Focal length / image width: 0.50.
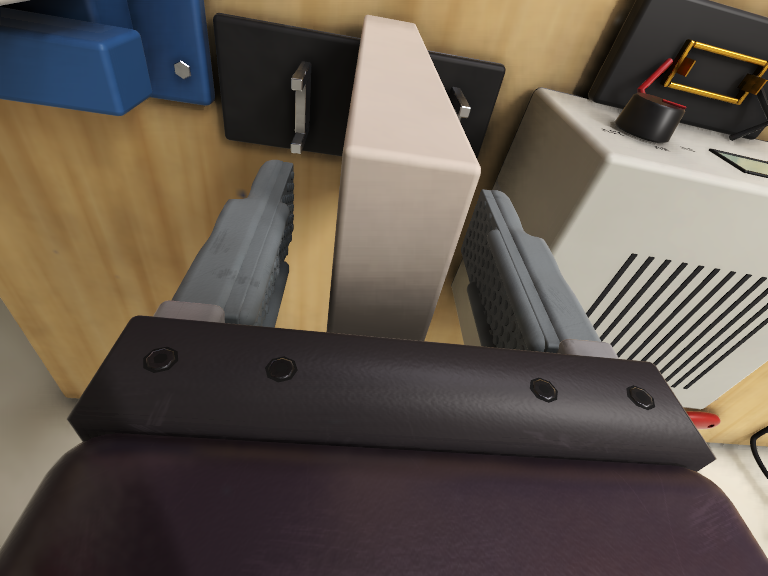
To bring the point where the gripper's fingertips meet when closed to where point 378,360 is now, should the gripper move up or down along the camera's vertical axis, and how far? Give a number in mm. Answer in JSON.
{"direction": "down", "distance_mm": 42}

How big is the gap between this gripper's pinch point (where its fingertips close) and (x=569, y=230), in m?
0.101

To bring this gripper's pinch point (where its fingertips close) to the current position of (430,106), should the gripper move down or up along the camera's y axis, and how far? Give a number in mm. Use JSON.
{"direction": "up", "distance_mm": 19}

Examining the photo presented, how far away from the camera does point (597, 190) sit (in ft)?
0.593

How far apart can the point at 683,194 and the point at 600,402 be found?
0.166 m

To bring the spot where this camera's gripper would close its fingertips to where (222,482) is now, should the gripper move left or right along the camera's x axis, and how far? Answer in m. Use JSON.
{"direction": "left", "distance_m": 0.019}

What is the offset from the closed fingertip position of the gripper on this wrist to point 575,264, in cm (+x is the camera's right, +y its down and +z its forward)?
(10.1, 1.7, 5.8)

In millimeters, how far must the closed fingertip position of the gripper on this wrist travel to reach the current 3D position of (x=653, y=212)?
134

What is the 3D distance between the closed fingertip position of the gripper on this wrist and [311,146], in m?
0.140

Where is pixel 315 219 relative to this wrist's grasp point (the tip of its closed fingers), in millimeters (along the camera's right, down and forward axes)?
(-54, -25, 165)

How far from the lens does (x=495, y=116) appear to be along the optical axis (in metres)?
0.265

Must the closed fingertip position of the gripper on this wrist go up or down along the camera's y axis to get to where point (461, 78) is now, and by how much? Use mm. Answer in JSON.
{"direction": "up", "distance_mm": 96}

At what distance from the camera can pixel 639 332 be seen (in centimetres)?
24.4

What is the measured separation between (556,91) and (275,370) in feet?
0.863

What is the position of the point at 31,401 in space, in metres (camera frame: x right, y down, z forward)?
(-0.416, 0.134, 0.469)

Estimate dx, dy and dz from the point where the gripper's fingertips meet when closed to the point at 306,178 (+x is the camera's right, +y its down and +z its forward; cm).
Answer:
(-5.7, -5.1, 14.2)

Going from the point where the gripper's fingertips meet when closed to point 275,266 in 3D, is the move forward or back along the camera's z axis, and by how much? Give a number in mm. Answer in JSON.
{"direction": "back", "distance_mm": 33}

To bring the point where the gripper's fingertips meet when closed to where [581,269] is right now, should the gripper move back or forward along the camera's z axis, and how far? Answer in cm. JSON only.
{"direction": "forward", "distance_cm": 6.1}

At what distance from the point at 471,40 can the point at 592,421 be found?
242 mm

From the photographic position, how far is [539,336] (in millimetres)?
92
